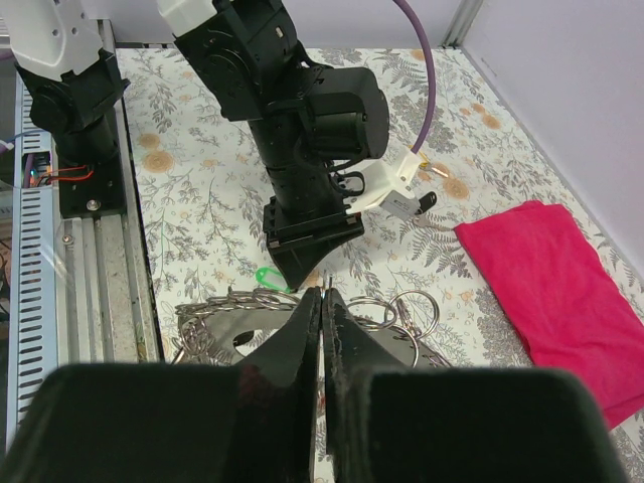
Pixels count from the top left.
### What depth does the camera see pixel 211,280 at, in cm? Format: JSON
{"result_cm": 46.0}

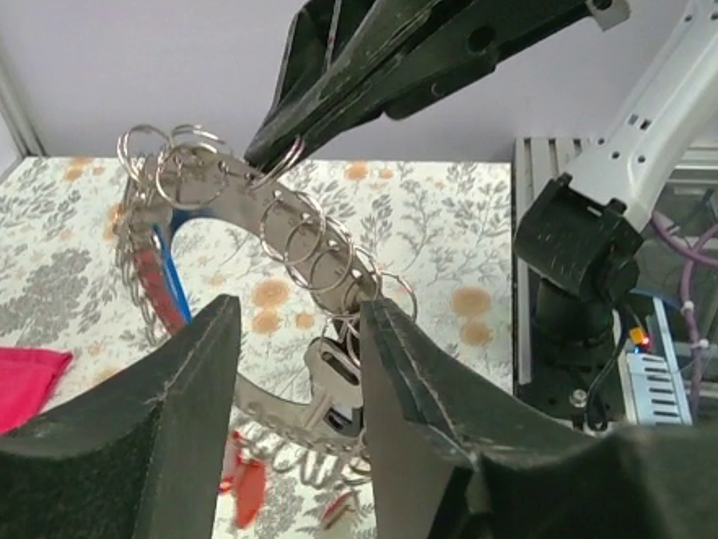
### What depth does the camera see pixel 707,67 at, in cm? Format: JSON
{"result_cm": 46.5}

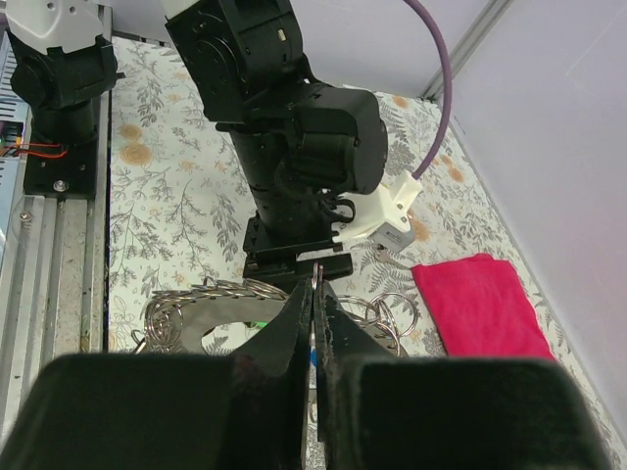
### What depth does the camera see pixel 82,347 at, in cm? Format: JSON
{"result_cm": 37.0}

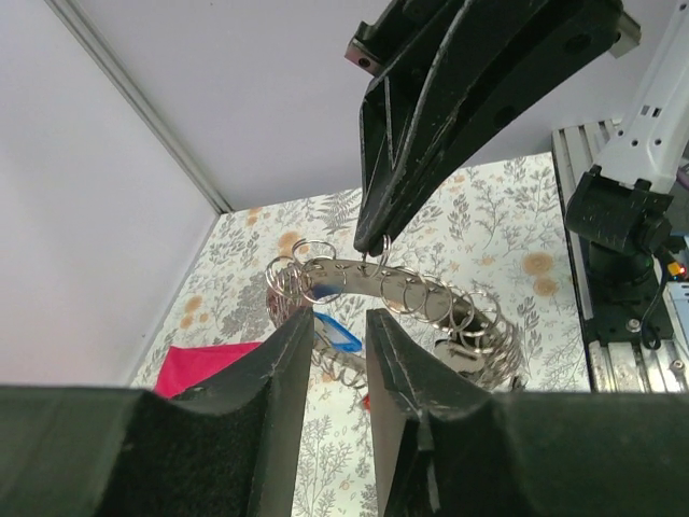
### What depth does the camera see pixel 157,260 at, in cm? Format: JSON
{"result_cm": 84.8}

